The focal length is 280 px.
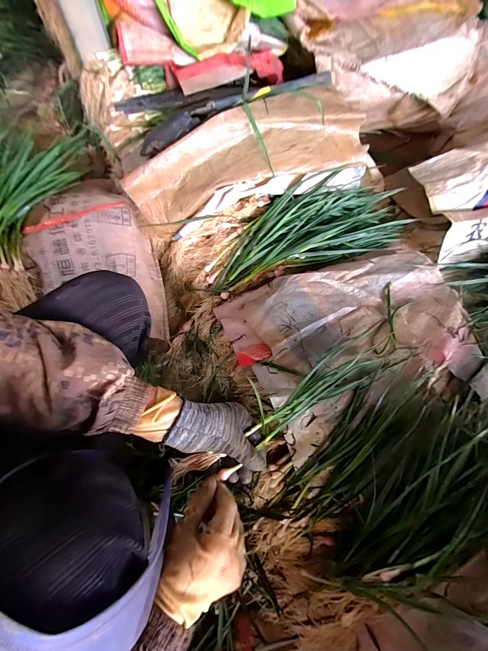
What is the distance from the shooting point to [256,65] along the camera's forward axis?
2.419 ft

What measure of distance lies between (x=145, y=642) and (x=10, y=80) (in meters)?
1.671

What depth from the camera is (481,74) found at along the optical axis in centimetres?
89.4

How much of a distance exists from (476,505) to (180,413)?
1.413ft

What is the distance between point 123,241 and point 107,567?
0.598 metres

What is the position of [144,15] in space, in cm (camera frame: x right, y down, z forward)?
(-24.2, -75.3, 69.2)

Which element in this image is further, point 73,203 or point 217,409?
point 73,203

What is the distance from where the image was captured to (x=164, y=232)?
0.669m

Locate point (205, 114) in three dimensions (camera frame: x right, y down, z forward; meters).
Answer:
(-0.083, -0.456, 0.614)

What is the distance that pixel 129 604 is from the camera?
0.580ft

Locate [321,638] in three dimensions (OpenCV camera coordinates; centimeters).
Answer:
(10.7, 43.1, 38.7)

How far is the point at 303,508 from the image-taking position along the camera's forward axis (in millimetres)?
455

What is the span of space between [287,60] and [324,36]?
0.442 feet

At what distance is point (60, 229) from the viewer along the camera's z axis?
2.048 ft

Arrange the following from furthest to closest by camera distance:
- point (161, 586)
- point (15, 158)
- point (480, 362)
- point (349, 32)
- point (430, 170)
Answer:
1. point (349, 32)
2. point (430, 170)
3. point (15, 158)
4. point (480, 362)
5. point (161, 586)

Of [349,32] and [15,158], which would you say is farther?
[349,32]

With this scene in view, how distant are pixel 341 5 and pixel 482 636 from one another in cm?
141.0

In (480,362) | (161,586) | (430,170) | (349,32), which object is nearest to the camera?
(161,586)

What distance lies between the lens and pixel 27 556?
5.65 inches

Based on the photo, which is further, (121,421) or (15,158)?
(15,158)

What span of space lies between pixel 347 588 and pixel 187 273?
0.657m

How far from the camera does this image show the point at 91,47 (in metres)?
0.687

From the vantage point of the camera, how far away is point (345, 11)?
2.714 ft
